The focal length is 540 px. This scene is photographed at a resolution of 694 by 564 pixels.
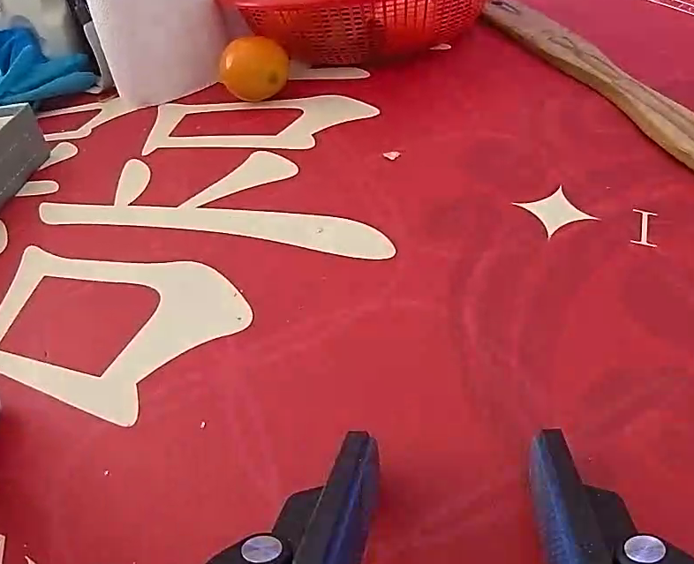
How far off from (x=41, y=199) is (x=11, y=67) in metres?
0.134

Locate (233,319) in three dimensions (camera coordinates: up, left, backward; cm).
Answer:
(-1.1, 3.5, -16.5)

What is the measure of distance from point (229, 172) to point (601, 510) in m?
0.189

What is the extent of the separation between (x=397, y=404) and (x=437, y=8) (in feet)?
0.630

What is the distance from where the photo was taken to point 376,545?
0.111 m

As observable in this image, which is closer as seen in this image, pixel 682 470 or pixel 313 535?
pixel 313 535

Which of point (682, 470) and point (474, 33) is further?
point (474, 33)

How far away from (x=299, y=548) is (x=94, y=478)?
0.090m

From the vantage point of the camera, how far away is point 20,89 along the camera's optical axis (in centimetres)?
30.4

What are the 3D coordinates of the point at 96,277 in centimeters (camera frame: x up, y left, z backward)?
(0.2, 9.5, -19.2)

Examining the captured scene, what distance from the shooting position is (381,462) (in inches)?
4.92

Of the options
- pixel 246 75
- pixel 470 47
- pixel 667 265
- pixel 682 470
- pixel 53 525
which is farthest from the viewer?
pixel 470 47

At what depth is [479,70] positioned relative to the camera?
250 millimetres

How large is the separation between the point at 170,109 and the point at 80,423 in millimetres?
185

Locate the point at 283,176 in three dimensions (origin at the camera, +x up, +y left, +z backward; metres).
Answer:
(0.041, 0.025, -0.211)

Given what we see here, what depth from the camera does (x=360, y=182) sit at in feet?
0.656

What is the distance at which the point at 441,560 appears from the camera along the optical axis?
0.106 metres

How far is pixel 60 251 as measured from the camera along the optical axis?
20.9cm

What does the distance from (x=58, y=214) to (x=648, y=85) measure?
28.6 cm

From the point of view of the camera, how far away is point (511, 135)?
20.6 centimetres

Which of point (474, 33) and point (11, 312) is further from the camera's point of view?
point (474, 33)

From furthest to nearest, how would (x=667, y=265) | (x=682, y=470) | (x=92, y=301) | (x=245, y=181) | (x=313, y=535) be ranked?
(x=245, y=181) > (x=92, y=301) > (x=667, y=265) > (x=682, y=470) > (x=313, y=535)

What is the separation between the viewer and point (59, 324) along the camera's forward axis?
179 mm
